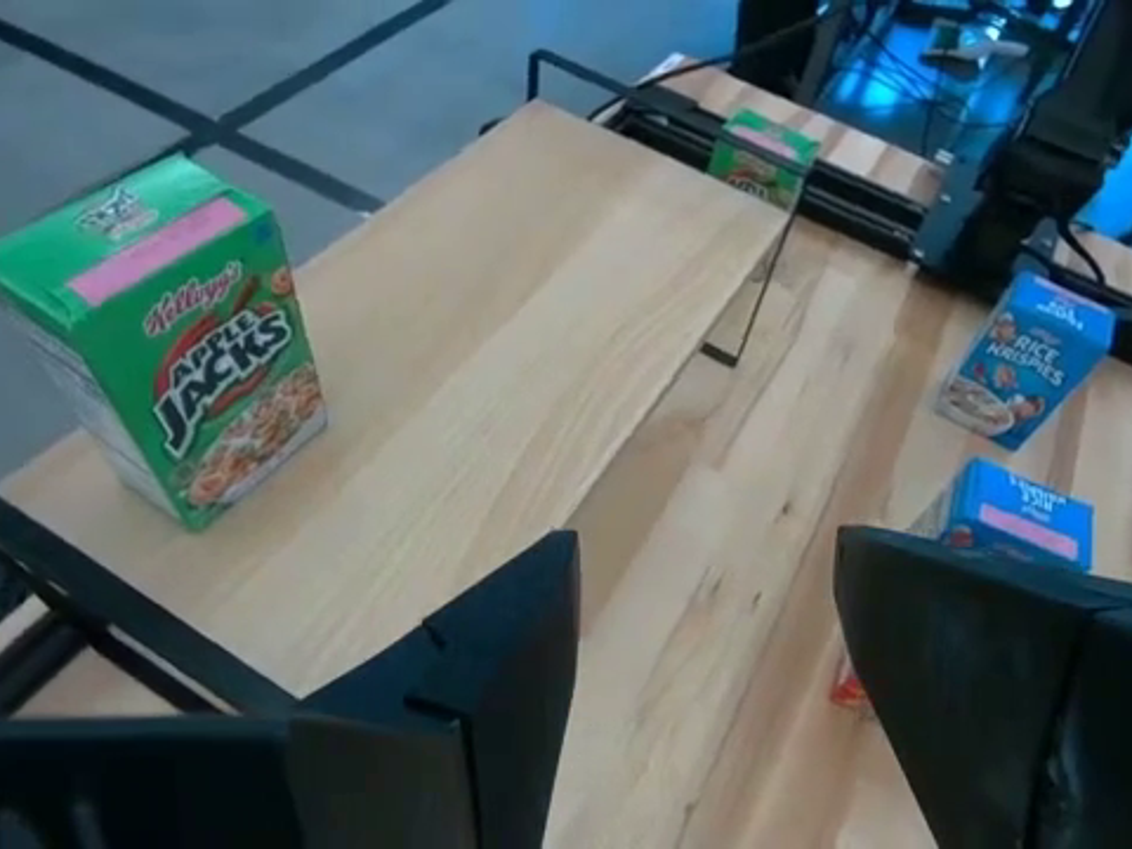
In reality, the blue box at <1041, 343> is 7.9 cm wide.
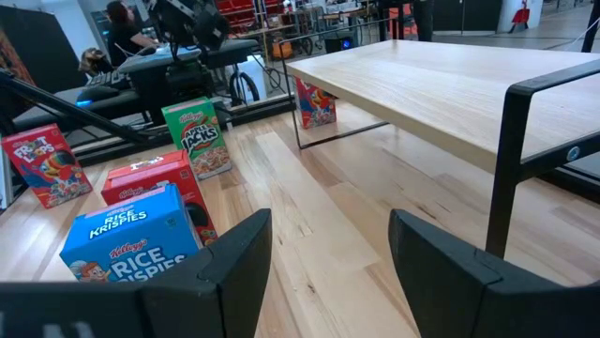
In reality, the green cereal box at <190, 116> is 7.2 cm wide.
